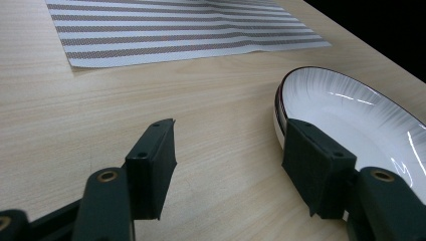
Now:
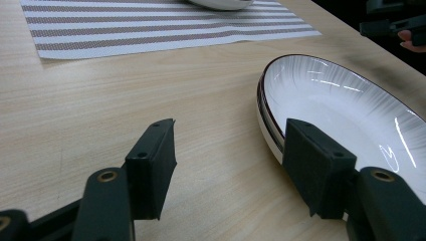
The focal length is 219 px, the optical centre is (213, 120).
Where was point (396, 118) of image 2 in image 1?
[408, 132]
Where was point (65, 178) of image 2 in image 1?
hidden
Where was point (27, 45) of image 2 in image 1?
[54, 54]
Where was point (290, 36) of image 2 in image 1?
[301, 47]
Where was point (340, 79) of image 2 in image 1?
[351, 92]
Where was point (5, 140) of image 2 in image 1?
[39, 146]
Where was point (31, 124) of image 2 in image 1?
[62, 130]
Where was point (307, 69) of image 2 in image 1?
[320, 81]
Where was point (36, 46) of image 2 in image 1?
[66, 54]
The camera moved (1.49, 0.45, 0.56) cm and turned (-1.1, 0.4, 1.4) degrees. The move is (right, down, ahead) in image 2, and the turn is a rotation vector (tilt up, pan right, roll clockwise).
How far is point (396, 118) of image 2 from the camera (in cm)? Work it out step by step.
Same point in image 1: (408, 132)
Lens distortion: small
Without the rotation = (408, 132) rotated by (1.1, -0.4, -1.4) degrees = (405, 123)
Parallax in x = 405 - 396 = 9 px, too small to triangulate
Depth ≈ 23.1 cm
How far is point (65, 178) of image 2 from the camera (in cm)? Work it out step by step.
Same point in image 1: hidden, so can't triangulate
Depth ≈ 12.6 cm
